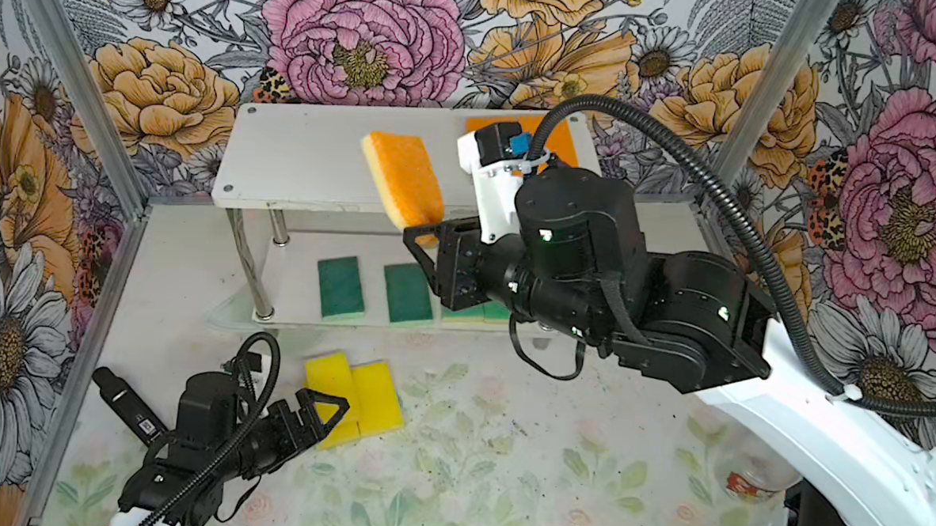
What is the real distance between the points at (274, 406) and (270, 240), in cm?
42.1
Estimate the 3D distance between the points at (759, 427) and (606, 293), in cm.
14.0
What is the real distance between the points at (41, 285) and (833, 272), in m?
1.247
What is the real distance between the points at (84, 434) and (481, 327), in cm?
63.7
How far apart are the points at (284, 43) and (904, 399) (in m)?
1.056
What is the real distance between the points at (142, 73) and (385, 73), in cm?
43.1
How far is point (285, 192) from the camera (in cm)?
76.4
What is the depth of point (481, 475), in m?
0.878
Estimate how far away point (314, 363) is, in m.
0.964
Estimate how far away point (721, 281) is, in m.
0.383
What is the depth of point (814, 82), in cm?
98.5
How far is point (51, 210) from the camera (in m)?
0.991
